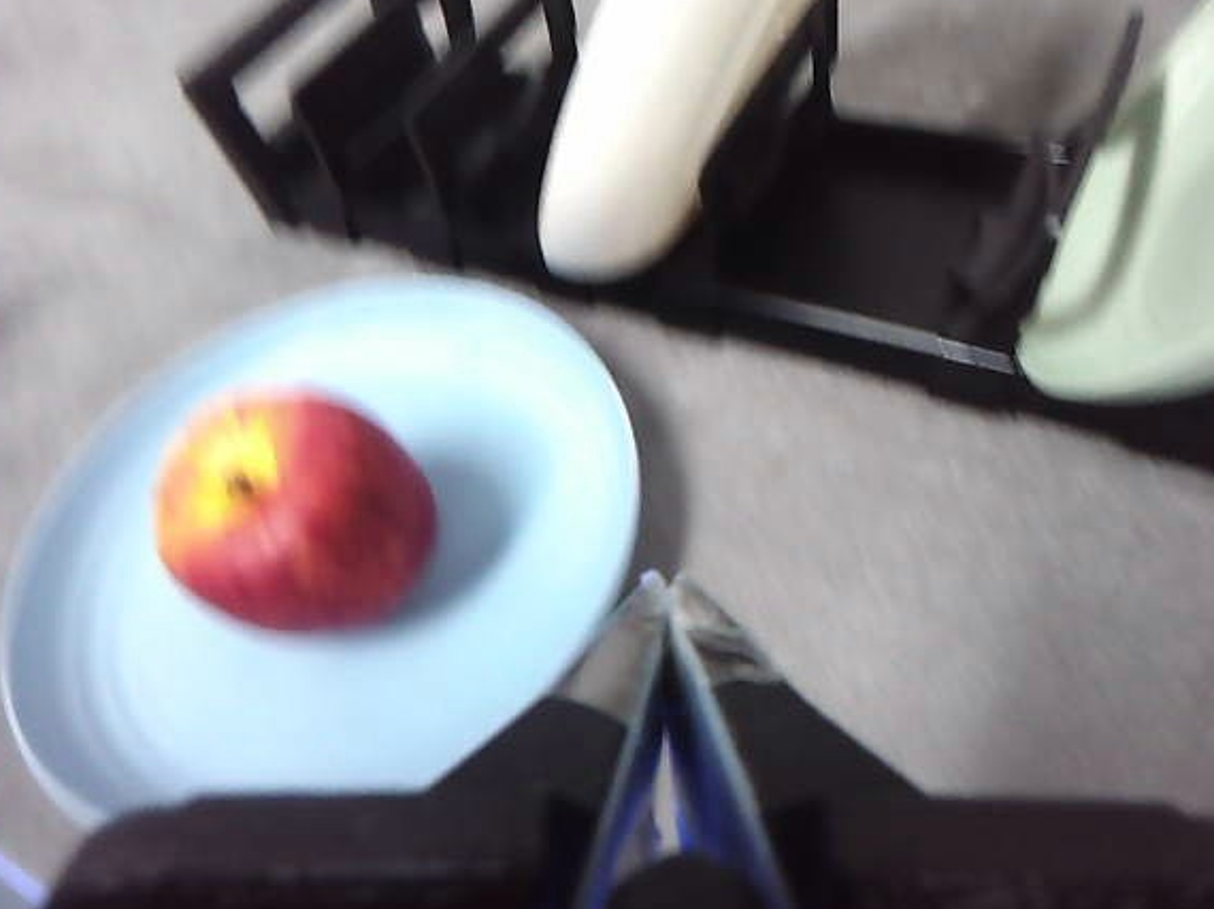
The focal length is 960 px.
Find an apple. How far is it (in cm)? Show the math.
Position in the image: (294, 511)
Edge pixels: (296, 392), (296, 629)
Size in pixels = 629 − 392 = 237 px
True size ≈ 6.3 cm
Depth = focal length × true size ÷ size in pixels = 960 × 6.3 ÷ 237 = 25.5 cm
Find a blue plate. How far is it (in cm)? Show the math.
Position in the image: (148, 697)
Edge pixels: (12, 575), (636, 507)
Size in pixels = √((636 − 12)² + (575 − 507)²) = 628 px
True size ≈ 19.7 cm
Depth = focal length × true size ÷ size in pixels = 960 × 19.7 ÷ 628 = 30.1 cm
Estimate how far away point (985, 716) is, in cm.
25.2
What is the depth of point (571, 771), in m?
0.082
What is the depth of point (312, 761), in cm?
27.0
